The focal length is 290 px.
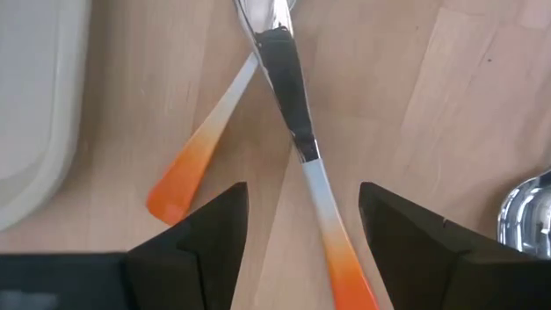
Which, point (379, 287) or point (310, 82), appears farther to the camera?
point (379, 287)

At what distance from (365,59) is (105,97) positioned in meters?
0.119

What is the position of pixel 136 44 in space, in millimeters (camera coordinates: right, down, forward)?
(-61, -49, 124)

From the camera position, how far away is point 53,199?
139mm

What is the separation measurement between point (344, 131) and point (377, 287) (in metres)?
0.085

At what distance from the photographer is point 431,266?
0.210 feet

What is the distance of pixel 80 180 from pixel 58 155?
0.027 m

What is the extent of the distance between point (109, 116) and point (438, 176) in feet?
0.519

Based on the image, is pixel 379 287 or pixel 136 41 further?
pixel 379 287

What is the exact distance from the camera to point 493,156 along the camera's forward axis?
133 mm

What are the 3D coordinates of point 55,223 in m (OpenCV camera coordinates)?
(-0.112, 0.035, 0.142)

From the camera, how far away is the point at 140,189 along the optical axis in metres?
0.138

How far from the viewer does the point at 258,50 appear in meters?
0.115

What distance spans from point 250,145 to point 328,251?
0.213ft

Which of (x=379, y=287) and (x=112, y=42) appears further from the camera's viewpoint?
(x=379, y=287)

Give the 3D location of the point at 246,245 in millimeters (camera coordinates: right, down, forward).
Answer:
(-15, 46, 144)

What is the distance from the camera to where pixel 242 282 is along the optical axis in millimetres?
148

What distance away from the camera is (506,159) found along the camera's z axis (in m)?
0.133

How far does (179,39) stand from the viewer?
0.405 ft

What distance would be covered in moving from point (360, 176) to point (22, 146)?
163 mm

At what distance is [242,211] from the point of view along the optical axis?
0.100 m
